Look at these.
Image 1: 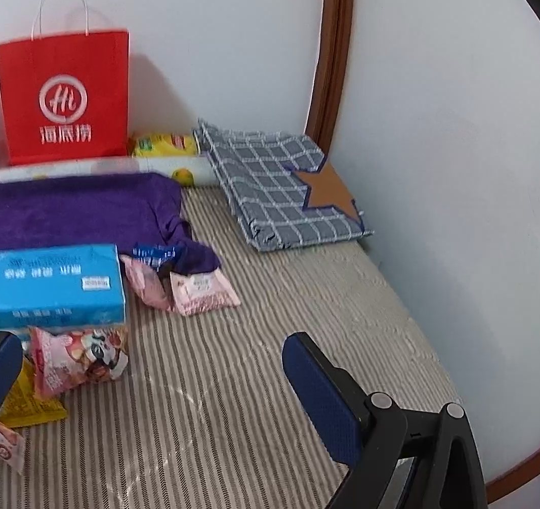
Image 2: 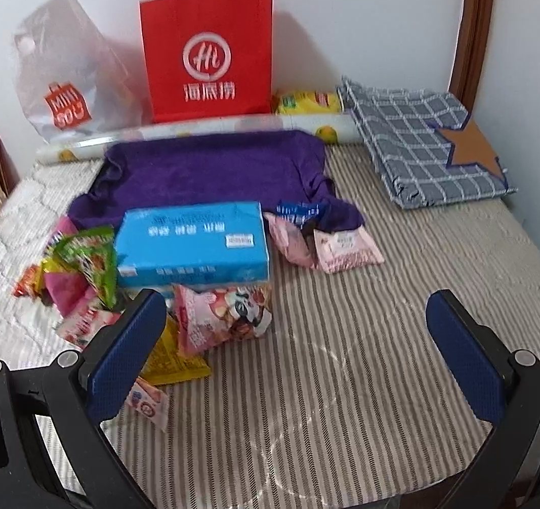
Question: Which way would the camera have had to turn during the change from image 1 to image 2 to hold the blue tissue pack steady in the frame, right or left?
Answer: right

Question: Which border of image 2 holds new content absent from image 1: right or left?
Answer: left

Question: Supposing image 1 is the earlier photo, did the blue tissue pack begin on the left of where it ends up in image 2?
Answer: yes

